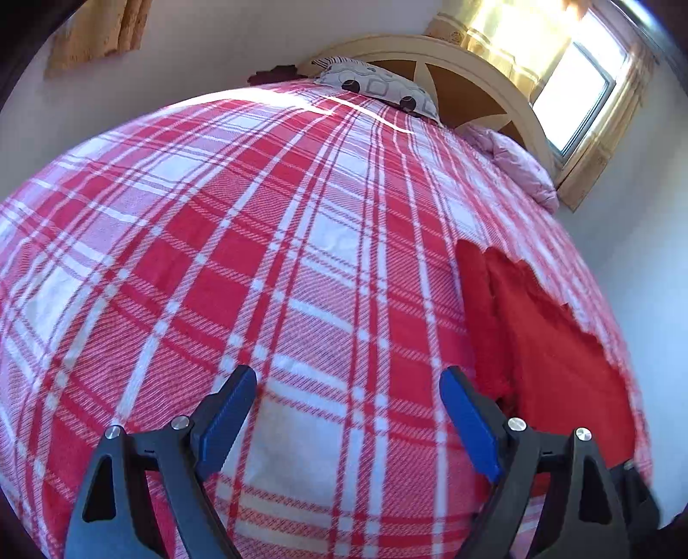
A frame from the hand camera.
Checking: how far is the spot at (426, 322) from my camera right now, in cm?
19.4 centimeters
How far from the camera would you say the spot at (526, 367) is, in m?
0.158 meters
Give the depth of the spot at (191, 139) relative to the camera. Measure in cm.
22.6 centimeters
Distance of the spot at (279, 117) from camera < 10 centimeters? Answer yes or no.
no
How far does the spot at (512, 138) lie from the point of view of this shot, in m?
1.210 meters
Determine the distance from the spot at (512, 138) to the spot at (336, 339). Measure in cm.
181.2 centimeters
